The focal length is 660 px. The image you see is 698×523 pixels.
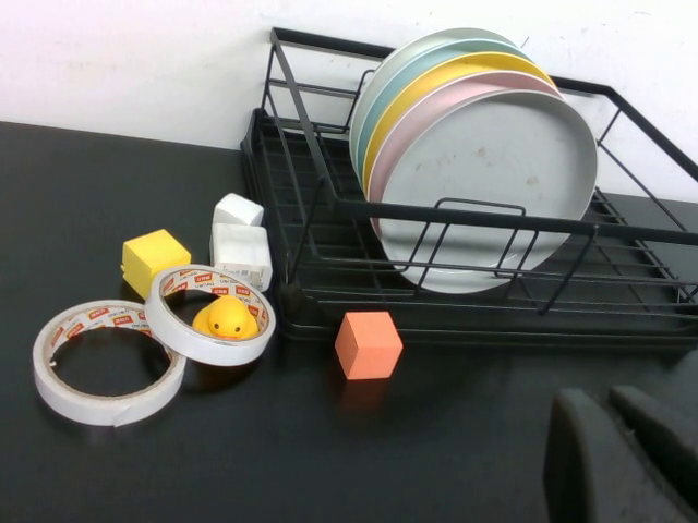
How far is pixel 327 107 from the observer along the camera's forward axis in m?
0.777

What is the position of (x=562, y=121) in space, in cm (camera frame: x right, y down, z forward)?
(18.5, -12.7, 56.5)

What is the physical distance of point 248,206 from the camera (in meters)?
0.601

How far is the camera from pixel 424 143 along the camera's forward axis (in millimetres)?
554

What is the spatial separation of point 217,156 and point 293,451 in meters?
0.390

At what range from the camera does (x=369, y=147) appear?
58.1 centimetres

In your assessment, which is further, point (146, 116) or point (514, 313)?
point (146, 116)

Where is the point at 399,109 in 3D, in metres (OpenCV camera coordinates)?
(0.047, -0.137, 0.564)

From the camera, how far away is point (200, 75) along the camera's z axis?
27.88 inches

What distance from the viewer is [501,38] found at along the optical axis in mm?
597

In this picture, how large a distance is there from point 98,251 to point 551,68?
56.8 cm

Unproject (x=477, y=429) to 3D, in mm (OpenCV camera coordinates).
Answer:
(100, 121, 498)

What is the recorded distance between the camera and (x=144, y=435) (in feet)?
1.384

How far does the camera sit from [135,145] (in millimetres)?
697

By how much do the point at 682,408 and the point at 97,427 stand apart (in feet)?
1.566

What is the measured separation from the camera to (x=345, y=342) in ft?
1.677

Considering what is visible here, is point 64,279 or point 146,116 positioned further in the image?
point 146,116

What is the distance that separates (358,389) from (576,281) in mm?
298

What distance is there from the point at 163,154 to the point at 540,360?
0.432 metres

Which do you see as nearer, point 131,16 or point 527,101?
point 527,101

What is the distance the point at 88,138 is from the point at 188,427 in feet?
1.251
